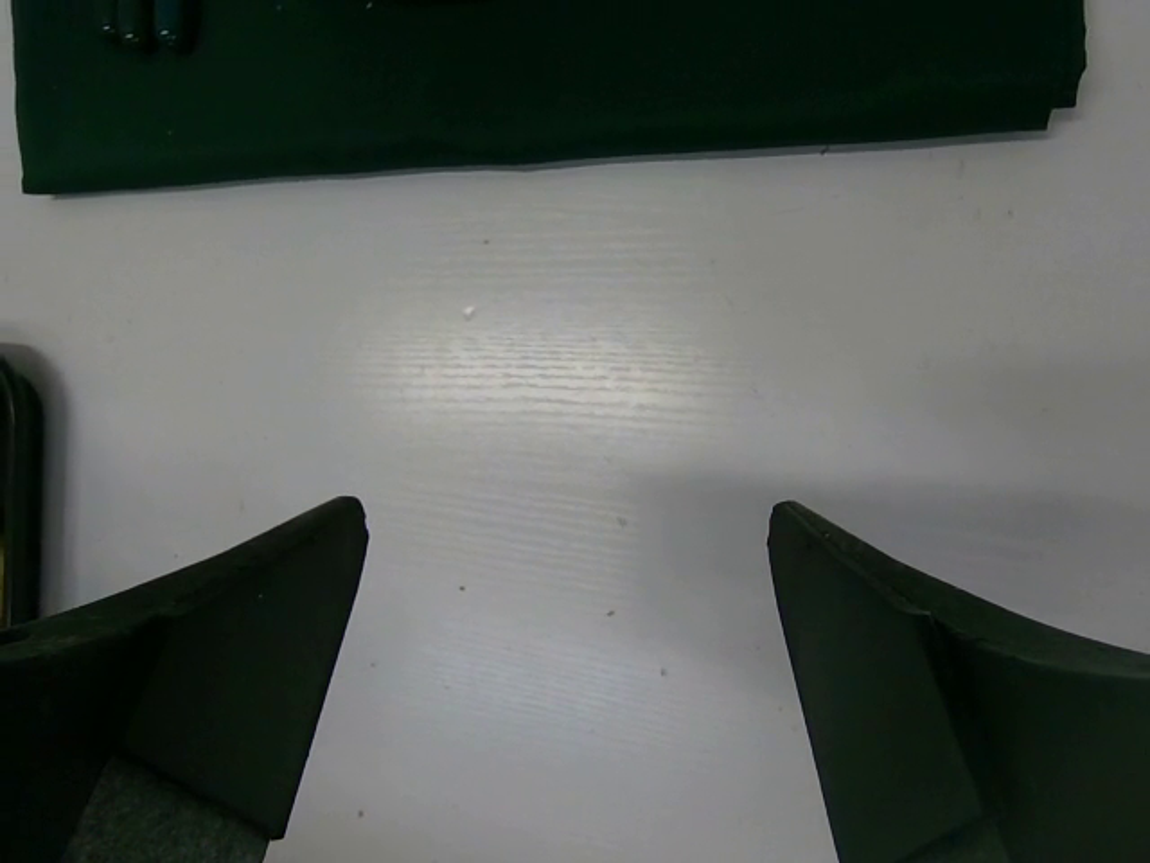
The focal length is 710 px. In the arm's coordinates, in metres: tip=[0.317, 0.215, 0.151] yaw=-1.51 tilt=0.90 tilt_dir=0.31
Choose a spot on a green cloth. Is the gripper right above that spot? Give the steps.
Green cloth: at (284, 88)
Where the gripper would land: (680, 473)
Offset right in the picture ≈ -0.171 m
Offset up in the picture ≈ 0.166 m
Picture right, in the arm's axes = (cos(yaw), sin(yaw)) = (cos(-1.51), sin(-1.51)) = (0.061, -0.998)
Picture up, in the arm's axes = (-sin(yaw), cos(yaw)) = (0.998, 0.061)
Move = offset right × picture right + offset up × picture up = -0.171 × (0.061, -0.998) + 0.166 × (0.998, 0.061) = (0.155, 0.181) m
Goal = tip + move = (0.317, 0.215) + (0.155, 0.181) = (0.472, 0.396) m
Distance to move = √(0.155² + 0.181²) = 0.238 m
Lined up (within 0.02 m)? 0.238 ≥ 0.02, so no
